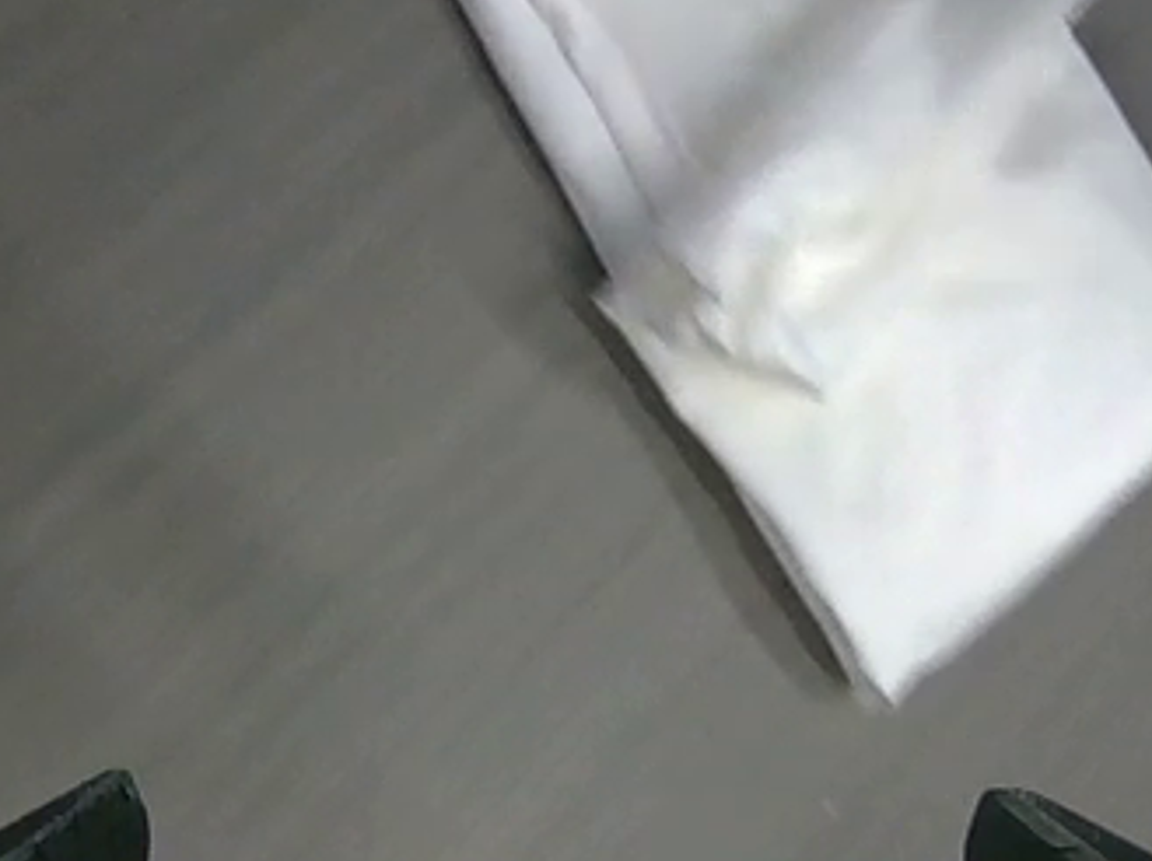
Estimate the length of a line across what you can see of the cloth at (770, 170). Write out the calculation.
Physical span ≈ 13.3 cm
Edges: (603, 254), (1070, 22)
Span in pixels = √((1070 - 603)² + (254 - 22)²) = 521 px
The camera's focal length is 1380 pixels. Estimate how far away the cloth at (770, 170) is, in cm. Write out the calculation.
Distance from the camera = focal length × physical span / span in pixels = 1380 × 13.3 / 521 = 35.2 cm
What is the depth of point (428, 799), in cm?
35.8
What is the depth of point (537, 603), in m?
0.363
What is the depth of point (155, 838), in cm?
33.7
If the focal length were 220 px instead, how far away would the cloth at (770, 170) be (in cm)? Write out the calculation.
Distance from the camera = focal length × physical span / span in pixels = 220 × 13.3 / 521 = 5.6 cm
